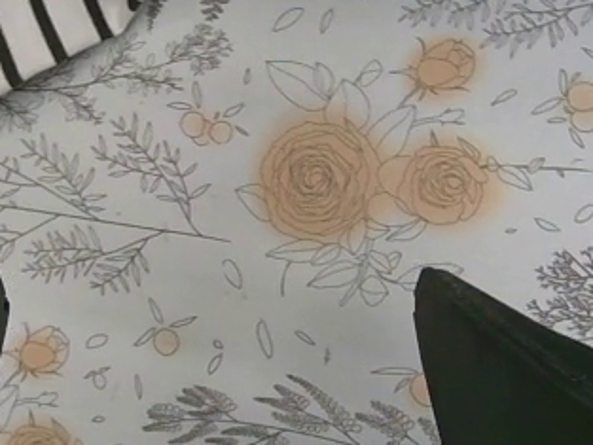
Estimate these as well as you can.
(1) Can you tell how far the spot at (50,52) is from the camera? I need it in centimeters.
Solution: 26 centimeters.
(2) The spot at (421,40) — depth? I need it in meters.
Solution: 0.25 meters.
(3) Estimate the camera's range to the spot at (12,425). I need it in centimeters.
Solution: 26 centimeters.
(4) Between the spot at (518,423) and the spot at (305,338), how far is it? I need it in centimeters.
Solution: 15 centimeters.
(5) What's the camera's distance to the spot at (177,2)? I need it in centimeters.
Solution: 26 centimeters.
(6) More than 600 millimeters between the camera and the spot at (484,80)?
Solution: No.
